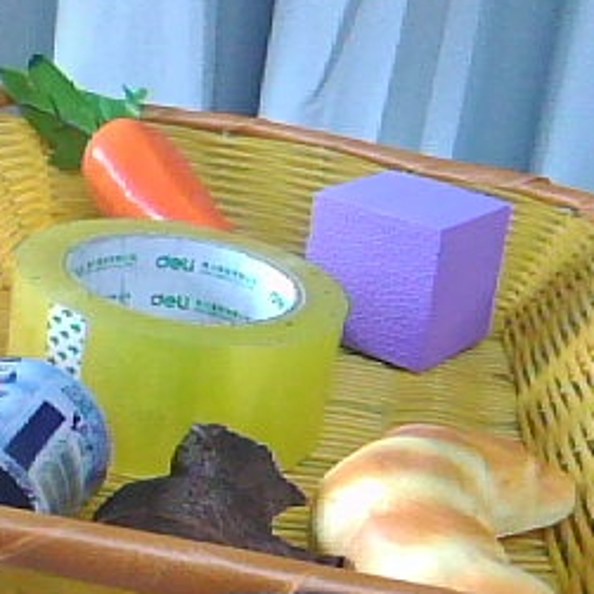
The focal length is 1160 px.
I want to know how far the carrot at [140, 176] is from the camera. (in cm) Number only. 48.7
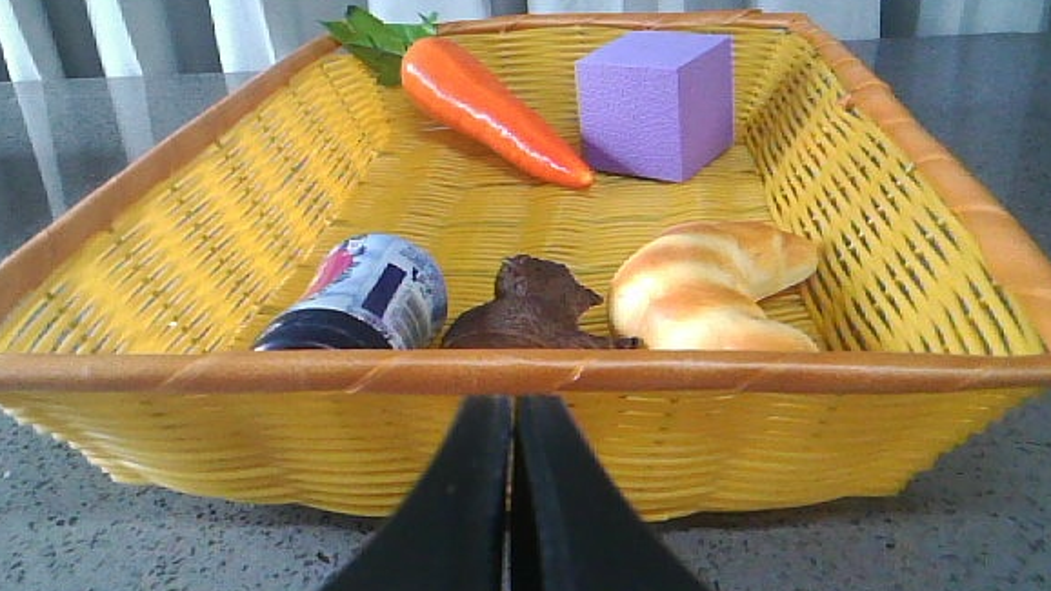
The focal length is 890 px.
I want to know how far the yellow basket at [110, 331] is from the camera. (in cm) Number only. 28.6
